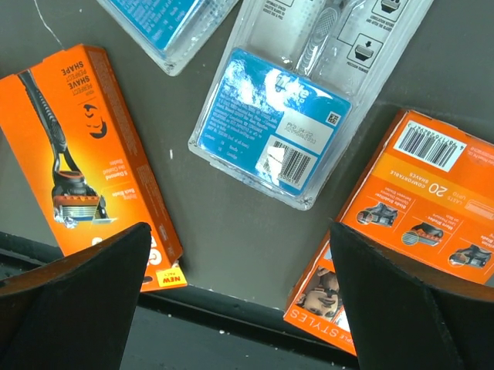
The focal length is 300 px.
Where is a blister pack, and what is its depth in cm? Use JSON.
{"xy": [306, 65], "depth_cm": 19.3}
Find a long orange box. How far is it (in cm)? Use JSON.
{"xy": [67, 126], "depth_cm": 22.6}
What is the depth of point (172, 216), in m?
0.256
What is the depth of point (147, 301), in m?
0.298
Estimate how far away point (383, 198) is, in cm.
18.8
